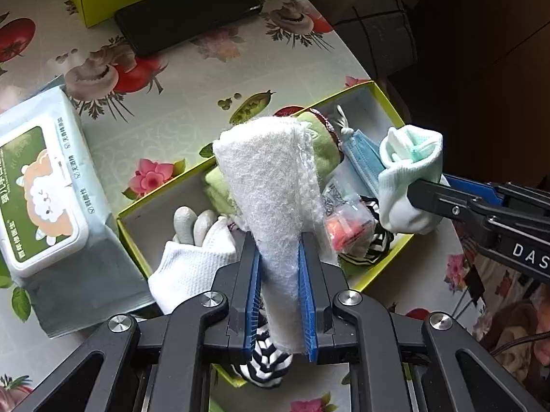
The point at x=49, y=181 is 0.068 meters above the work surface.
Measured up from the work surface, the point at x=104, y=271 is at 0.047 meters.
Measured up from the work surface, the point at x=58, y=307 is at 0.040 meters.
